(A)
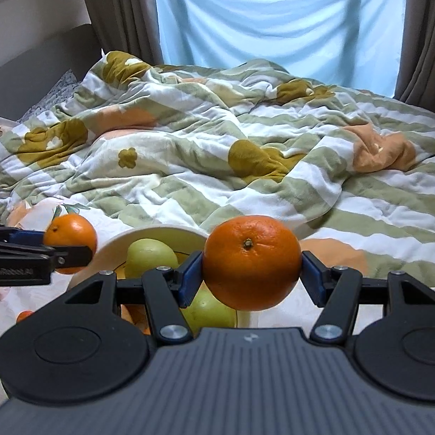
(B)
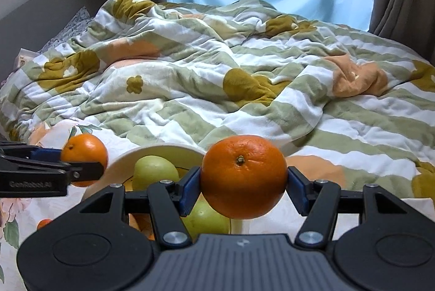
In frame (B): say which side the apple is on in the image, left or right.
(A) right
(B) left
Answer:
(B) left
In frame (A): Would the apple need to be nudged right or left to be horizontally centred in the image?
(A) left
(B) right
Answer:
(B) right
